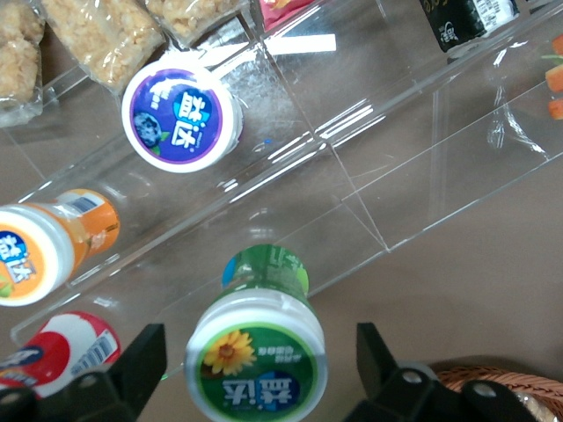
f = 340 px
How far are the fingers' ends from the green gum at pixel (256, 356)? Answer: ~31 mm.
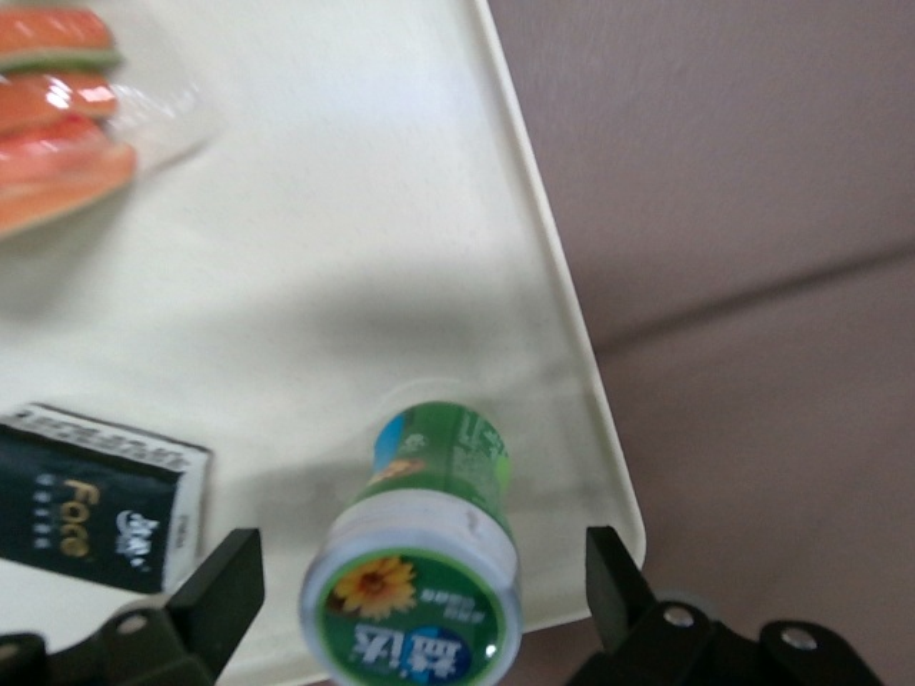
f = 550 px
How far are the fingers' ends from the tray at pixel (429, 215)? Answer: ~101 mm.
